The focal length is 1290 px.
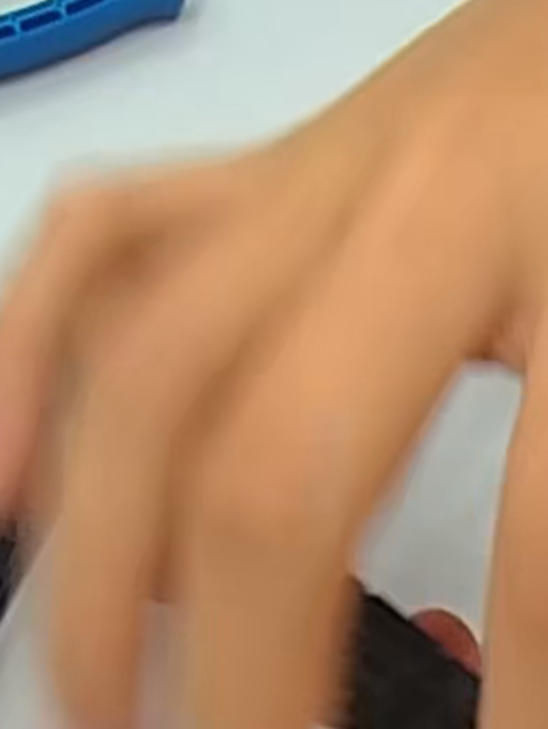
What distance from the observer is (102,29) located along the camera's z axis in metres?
0.333

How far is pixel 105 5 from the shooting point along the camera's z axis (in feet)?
1.085

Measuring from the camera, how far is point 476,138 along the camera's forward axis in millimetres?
146

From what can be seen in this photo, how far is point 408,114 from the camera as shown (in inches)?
5.99

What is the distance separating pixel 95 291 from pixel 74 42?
195 millimetres

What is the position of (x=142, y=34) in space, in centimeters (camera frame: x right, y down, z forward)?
(-3.6, -9.0, 34.4)

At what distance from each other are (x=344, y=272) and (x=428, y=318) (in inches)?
0.43

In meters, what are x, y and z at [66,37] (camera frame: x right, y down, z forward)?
(-0.054, -0.085, 0.329)

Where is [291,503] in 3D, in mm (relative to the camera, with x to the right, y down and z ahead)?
(2, 13, 127)

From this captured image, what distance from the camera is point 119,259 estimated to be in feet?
0.510

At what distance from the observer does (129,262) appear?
155mm

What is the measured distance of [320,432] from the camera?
129 mm

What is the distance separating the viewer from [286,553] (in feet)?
0.412

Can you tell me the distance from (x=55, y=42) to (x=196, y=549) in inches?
9.02

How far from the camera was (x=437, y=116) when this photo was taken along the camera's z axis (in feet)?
0.492
